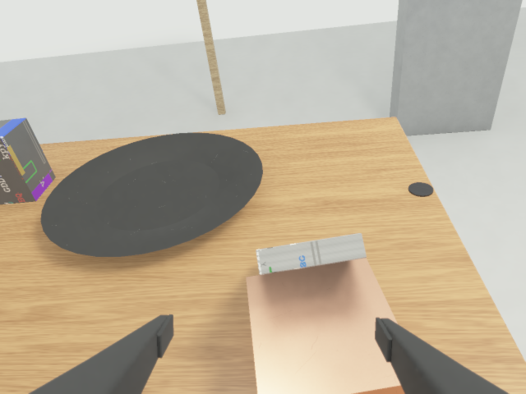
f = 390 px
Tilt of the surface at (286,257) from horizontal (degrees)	44 degrees
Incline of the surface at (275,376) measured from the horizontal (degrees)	0 degrees
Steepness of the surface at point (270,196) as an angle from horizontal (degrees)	0 degrees
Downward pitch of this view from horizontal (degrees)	35 degrees
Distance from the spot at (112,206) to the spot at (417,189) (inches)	13.0 inches
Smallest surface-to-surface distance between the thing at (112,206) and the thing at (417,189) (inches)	6.1 inches
